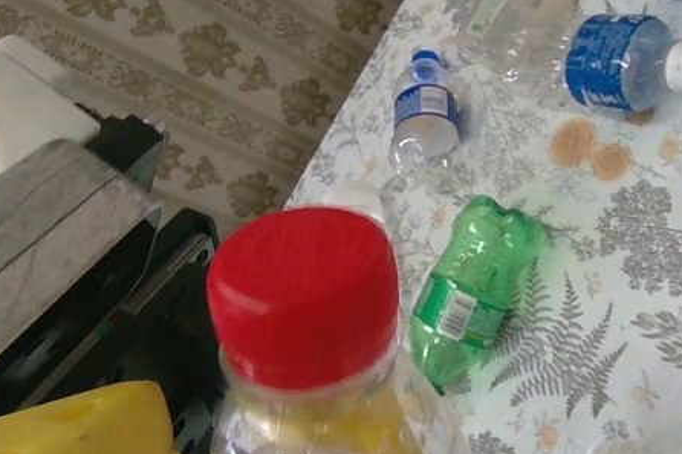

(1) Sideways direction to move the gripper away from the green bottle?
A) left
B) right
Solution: A)
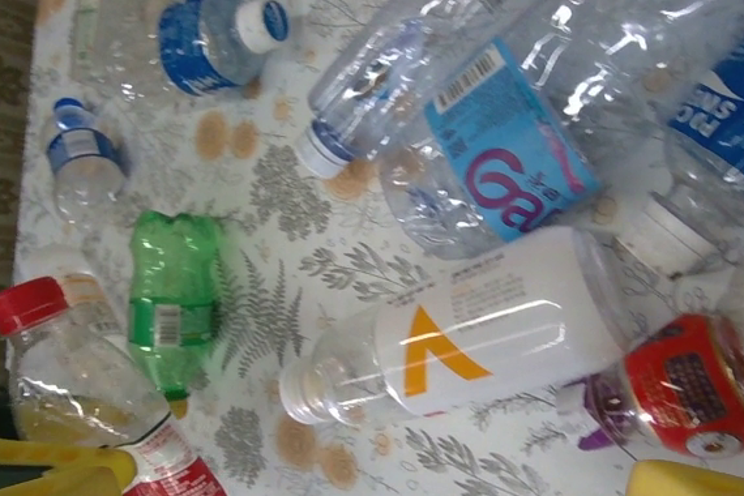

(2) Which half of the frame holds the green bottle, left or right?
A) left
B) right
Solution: A)
